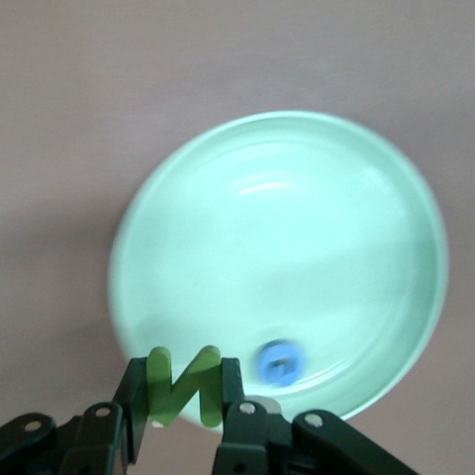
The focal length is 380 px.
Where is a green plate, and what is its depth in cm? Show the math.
Location: (289, 230)
Edges: (134, 199), (438, 315)
Size in pixels = sqrt((438 - 134)^2 + (315 - 199)^2) = 325 px
True size ≈ 19.6 cm
Depth = focal length * true size / size in pixels = 380 * 19.6 / 325 = 22.9 cm
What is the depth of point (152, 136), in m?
0.229
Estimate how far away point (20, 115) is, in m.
0.220
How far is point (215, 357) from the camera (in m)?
0.152
